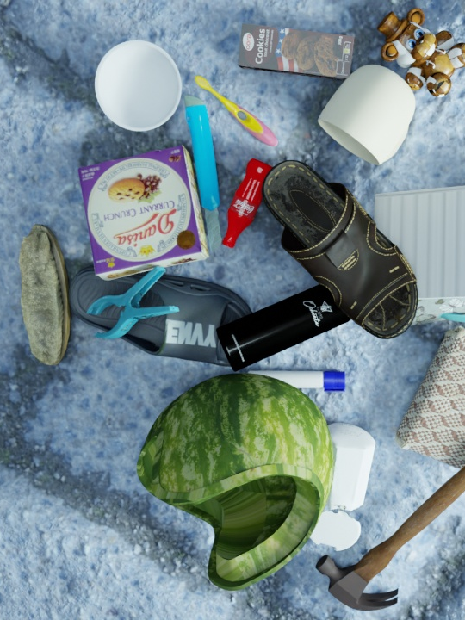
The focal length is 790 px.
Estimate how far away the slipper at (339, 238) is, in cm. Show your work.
Opposite edges: (269, 171), (411, 324)
Actual size parallel to the image plane ≈ 25.8 cm
Apparent size = √((411 - 269)² + (324 - 171)²) = 209 px
Distance = focal length × actual size / apparent size = 790 × 25.8 / 209 = 97.5 cm
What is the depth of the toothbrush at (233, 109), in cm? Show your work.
Opposite edges: (198, 75), (276, 146)
Actual size parallel to the image plane ≈ 13.7 cm
Apparent size = √((276 - 198)² + (146 - 75)²) = 105 px
Distance = focal length × actual size / apparent size = 790 × 13.7 / 105 = 103.1 cm
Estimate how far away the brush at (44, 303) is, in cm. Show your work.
Opposite edges: (39, 224), (49, 364)
Actual size parallel to the image plane ≈ 19.1 cm
Apparent size = √((49 - 39)² + (364 - 224)²) = 140 px
Distance = focal length × actual size / apparent size = 790 × 19.1 / 140 = 107.8 cm
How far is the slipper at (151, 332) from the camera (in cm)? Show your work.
Opposite edges: (70, 284), (252, 311)
Actual size parallel to the image plane ≈ 24.5 cm
Apparent size = √((252 - 70)² + (311 - 284)²) = 184 px
Distance = focal length × actual size / apparent size = 790 × 24.5 / 184 = 105.2 cm
